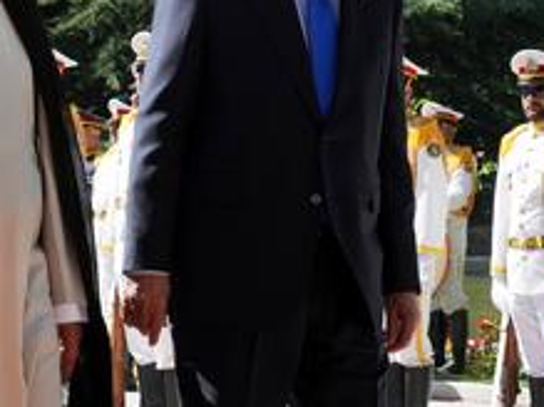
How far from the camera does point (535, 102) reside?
12611mm

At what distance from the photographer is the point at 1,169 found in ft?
18.6

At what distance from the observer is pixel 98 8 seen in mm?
30253

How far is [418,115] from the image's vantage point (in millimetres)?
14524

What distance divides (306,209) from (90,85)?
85.0ft

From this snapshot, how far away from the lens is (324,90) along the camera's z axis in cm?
628

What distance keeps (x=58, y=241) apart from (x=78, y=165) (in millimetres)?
192

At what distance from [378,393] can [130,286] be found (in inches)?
25.2

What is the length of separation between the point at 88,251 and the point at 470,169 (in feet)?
43.7

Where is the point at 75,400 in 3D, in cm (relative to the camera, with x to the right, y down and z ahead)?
(-45, 45, 593)

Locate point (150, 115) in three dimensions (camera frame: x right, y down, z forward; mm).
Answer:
(-288, -209, 6204)

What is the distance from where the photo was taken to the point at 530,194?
41.7 feet

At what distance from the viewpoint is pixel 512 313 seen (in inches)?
510

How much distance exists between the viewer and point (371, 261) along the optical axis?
6.21 m

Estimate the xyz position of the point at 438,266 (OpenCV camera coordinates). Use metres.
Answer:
(0.87, 0.33, 13.81)

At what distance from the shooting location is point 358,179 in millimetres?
6209
